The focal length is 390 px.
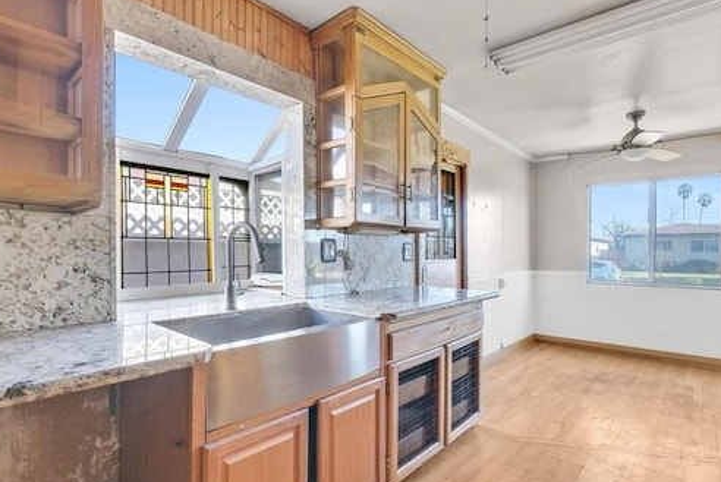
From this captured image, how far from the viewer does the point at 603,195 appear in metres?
5.18

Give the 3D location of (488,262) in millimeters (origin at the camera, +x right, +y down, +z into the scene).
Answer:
(1371, 247, 4332)

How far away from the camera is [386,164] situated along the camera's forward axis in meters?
2.38

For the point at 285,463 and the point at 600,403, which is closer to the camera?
the point at 285,463

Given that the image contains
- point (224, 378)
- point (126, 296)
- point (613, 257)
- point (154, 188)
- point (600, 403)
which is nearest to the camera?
point (224, 378)

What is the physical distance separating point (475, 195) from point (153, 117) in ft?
9.99

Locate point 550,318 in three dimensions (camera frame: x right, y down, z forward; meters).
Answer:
(2.52, 1.05, 5.39)

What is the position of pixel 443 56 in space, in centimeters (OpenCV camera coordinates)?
(53, -121, 263)

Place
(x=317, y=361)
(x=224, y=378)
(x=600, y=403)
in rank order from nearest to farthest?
(x=224, y=378), (x=317, y=361), (x=600, y=403)

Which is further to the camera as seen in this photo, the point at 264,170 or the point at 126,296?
the point at 264,170

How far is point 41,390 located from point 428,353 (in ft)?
5.60

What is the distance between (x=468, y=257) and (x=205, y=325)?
2859mm

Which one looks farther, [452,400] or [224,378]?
[452,400]

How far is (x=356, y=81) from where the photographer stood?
6.93 ft

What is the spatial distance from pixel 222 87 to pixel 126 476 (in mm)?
1755

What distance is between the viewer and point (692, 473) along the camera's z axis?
224 cm

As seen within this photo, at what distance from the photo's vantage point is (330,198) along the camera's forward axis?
2.24 meters

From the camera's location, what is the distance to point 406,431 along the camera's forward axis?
2.03m

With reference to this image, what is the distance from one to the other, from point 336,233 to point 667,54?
2360 millimetres

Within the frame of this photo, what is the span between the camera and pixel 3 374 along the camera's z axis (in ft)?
2.61

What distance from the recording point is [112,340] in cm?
113

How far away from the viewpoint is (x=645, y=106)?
3.58m

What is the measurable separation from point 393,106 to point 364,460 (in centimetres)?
189
